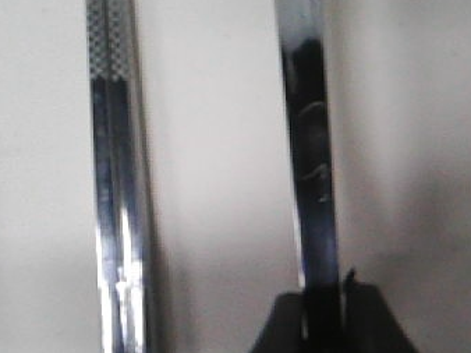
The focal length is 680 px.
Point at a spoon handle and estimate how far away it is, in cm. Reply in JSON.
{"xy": [300, 45], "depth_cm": 11.4}
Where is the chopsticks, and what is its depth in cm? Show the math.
Location: (114, 186)
Edges: (93, 184), (147, 181)
Size in the image = sqrt((147 - 93)**2 + (184 - 181)**2) = 54 px
Real size ~ 1.1 cm
Depth = focal length * real size / size in the image = 680 * 1.1 / 54 = 13.9 cm
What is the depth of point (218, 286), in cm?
13.8
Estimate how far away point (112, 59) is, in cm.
13.6
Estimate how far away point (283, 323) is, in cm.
10.0
